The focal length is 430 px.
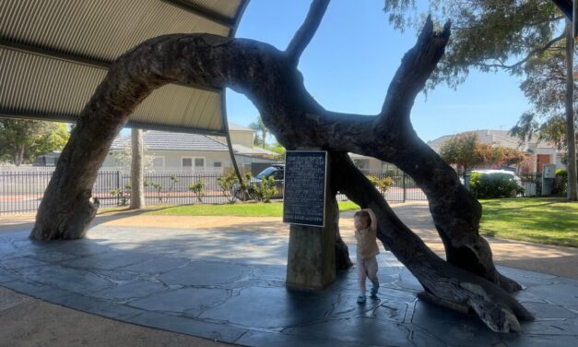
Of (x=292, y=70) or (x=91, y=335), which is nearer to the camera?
(x=91, y=335)

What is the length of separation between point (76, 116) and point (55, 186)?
2850 millimetres

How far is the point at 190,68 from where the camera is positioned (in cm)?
643

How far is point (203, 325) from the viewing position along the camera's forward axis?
4.38 m

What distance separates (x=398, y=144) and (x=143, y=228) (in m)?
8.85

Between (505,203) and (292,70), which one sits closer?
(292,70)

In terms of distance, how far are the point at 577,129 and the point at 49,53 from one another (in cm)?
2894

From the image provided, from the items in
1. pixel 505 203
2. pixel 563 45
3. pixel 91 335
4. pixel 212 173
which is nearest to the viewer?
pixel 91 335

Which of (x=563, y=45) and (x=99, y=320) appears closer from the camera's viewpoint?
(x=99, y=320)

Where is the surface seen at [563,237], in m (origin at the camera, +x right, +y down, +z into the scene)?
(6.82, 1.59, 10.66)

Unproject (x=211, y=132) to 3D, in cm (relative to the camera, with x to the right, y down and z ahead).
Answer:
(-258, -137, 1428)

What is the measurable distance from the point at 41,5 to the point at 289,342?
27.9 feet

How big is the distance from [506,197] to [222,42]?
2187 cm

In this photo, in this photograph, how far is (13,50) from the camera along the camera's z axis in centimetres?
901

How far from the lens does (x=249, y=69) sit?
19.1ft

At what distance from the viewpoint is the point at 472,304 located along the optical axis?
4566 millimetres

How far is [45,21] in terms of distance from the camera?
898 cm

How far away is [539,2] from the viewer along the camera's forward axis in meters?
17.1

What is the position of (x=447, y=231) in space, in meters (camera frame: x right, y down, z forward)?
(1.89, 0.69, 5.12)

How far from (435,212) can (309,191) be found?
5.22 ft

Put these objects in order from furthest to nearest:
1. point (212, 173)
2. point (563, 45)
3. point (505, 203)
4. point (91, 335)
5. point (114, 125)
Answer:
point (212, 173) > point (563, 45) > point (505, 203) > point (114, 125) > point (91, 335)

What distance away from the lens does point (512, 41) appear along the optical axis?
18.5 m

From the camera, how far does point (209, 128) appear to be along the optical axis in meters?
14.1
